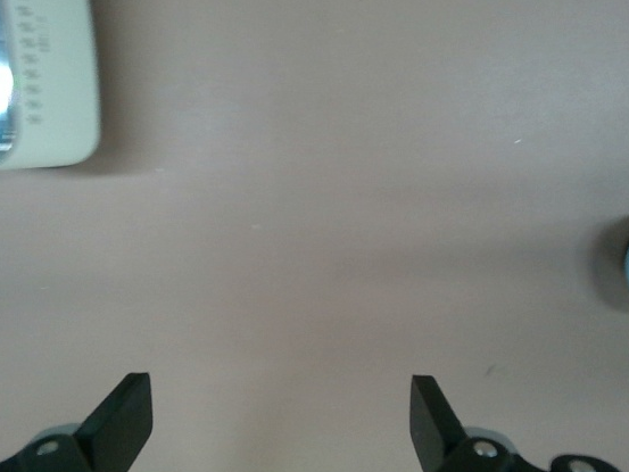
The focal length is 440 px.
point column 411, row 461 camera range (centimetres) = 63.0
point column 44, row 274 camera depth (centimetres) = 57.5
nearest pick (point column 226, row 23, point column 41, row 354) = point column 226, row 23
measured depth of point column 162, row 138 (centimetres) = 54.0
